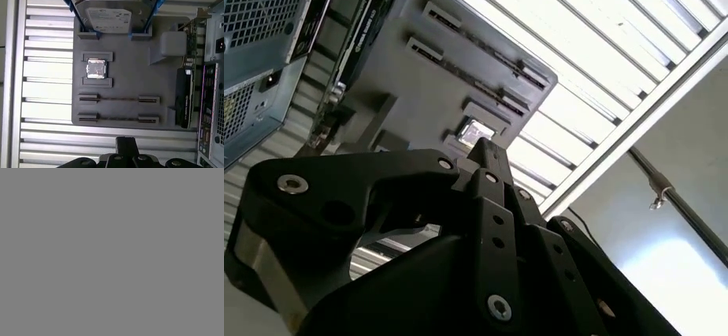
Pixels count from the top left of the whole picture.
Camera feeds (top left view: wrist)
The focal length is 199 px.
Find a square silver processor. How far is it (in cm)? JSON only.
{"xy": [96, 68], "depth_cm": 35.6}
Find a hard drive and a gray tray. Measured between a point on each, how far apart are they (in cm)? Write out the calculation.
Hard drive: at (114, 10), depth ~ 25.3 cm
Gray tray: at (126, 59), depth ~ 36.6 cm
Difference in the image plane ~ 5.5 cm
Depth difference = 36.6 - 25.3 = 11.3 cm
Total distance = sqrt(difference in the image plane**2 + depth difference**2) = sqrt(5.5**2 + 11.3**2) = 12.6 cm
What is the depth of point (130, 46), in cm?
36.6
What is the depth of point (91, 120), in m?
0.348
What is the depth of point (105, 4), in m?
0.236
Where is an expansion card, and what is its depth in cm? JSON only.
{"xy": [185, 105], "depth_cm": 29.7}
